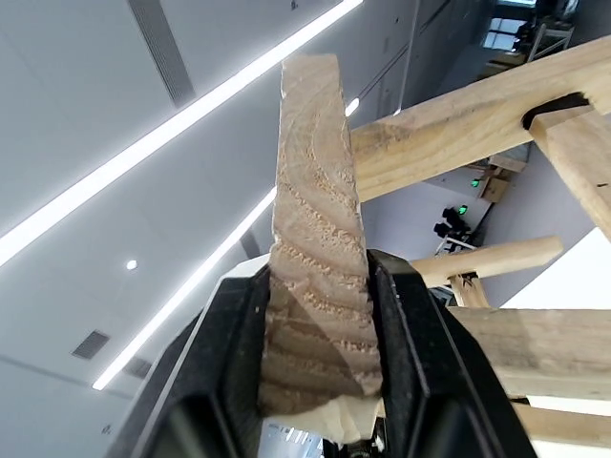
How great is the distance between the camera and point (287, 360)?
0.249 feet

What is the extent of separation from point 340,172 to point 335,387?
7.0 centimetres

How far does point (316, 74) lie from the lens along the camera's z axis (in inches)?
5.19

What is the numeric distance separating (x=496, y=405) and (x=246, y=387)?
0.160 feet

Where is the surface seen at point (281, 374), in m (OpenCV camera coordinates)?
(-0.008, 0.034, 0.074)

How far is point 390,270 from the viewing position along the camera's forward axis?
76 millimetres

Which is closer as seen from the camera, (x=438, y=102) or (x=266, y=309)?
(x=266, y=309)

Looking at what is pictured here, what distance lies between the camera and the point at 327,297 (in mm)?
83

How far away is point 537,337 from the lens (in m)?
0.109

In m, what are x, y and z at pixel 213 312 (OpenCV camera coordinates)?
(-0.022, 0.015, 0.064)

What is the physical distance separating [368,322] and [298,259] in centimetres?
2.8

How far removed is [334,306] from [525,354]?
8.1 cm

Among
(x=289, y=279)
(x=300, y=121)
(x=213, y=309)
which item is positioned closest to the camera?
(x=213, y=309)

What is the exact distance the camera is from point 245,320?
64mm

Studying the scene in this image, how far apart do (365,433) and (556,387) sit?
85mm

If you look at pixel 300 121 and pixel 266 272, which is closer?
pixel 266 272

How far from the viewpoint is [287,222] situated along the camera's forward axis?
96mm

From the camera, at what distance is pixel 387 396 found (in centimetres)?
7.0

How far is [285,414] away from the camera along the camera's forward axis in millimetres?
71

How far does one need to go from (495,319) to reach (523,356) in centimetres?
1.5

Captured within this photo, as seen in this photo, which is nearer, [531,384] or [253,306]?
[253,306]

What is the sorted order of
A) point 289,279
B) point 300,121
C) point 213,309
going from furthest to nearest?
1. point 300,121
2. point 289,279
3. point 213,309

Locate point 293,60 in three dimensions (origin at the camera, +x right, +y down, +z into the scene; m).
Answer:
(-0.009, -0.088, 0.139)
